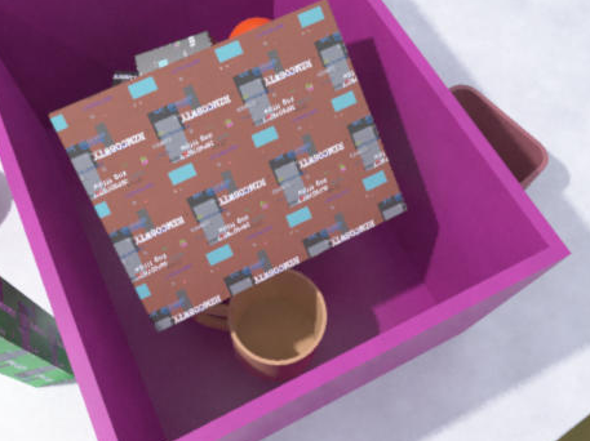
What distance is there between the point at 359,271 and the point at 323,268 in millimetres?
36

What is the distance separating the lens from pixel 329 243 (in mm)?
443

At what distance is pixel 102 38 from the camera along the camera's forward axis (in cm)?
56.8

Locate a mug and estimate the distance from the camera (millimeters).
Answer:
(273,325), 568 millimeters

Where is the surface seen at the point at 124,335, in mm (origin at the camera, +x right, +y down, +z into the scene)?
(-158, 107, 551)

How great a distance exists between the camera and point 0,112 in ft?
1.329

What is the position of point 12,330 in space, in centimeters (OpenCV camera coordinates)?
(-19.5, 7.6, 40.8)

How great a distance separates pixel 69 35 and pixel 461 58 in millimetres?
443

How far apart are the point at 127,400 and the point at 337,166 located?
0.722 feet

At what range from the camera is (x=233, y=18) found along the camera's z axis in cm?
63.5

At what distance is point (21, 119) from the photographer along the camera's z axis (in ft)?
1.620

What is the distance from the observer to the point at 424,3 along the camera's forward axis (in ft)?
2.437

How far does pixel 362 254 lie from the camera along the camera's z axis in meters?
0.605

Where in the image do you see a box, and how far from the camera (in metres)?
[233,163], 0.414 metres

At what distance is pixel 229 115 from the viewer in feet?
1.338

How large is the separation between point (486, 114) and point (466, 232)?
197 mm
